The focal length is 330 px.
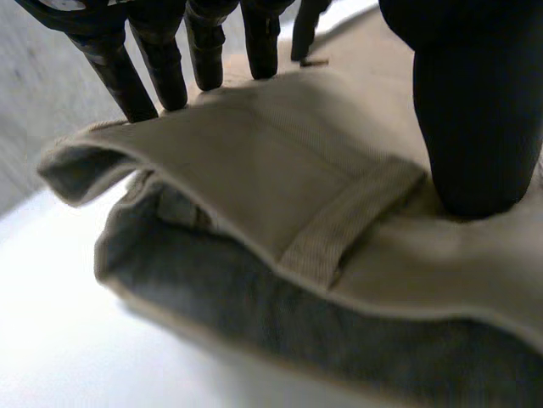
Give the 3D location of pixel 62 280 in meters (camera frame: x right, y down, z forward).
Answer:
(-0.154, 0.054, 0.242)

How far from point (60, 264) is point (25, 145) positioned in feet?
1.186

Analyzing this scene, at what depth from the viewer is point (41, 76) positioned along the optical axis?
0.517 m

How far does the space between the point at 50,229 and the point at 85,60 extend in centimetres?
35.5

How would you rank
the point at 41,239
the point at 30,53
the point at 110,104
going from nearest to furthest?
the point at 41,239 < the point at 30,53 < the point at 110,104

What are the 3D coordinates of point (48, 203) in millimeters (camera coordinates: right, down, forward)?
(-292, -4, 432)

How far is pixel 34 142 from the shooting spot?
1.709ft

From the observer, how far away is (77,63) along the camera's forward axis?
0.549 m

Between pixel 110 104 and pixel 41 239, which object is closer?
pixel 41 239

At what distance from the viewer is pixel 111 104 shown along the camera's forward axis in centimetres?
59.3

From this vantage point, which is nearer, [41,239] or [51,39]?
[41,239]

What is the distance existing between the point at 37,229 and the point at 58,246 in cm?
9.6

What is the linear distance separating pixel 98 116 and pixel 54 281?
1.391ft

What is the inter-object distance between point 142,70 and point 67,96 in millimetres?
142

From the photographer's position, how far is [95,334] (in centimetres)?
19.3

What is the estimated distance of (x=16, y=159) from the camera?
20.01 inches

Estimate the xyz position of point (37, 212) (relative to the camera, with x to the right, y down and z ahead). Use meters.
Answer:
(-0.296, 0.008, 0.417)

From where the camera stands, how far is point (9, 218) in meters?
0.464

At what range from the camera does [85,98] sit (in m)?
0.563

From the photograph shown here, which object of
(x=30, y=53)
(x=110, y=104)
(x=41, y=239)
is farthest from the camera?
(x=110, y=104)

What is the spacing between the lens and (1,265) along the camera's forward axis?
31.7 centimetres
